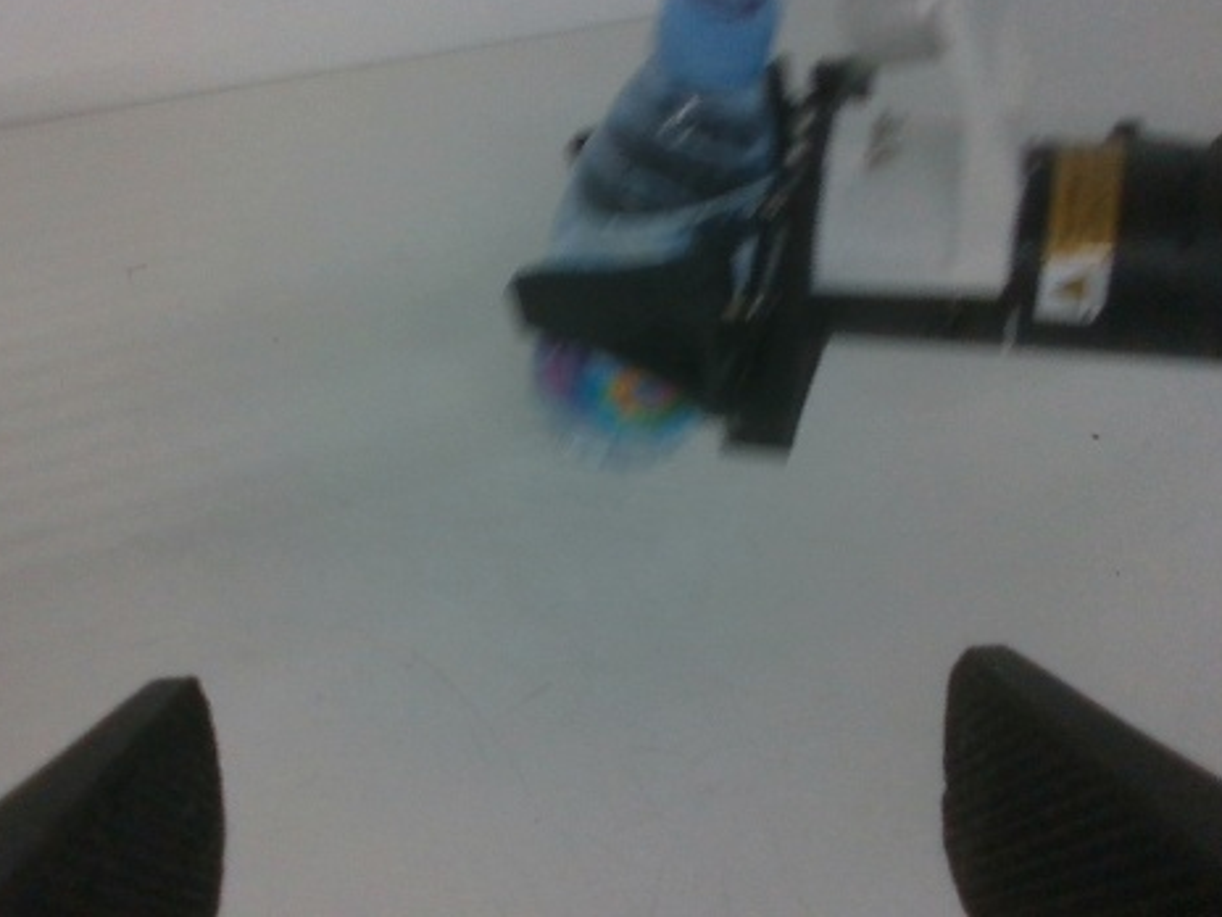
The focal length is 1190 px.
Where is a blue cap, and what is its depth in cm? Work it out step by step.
Location: (722, 9)
Edges: (662, 18), (773, 40)
Apparent size = √((773 - 662)² + (40 - 18)²) = 113 px
Physical size ≈ 3.3 cm
Depth = focal length · physical size / apparent size = 1190 · 3.3 / 113 = 34.8 cm
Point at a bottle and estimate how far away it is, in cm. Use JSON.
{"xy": [675, 164], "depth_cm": 35.7}
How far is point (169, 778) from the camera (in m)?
0.10
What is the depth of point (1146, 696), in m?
0.42
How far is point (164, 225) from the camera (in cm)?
54.8
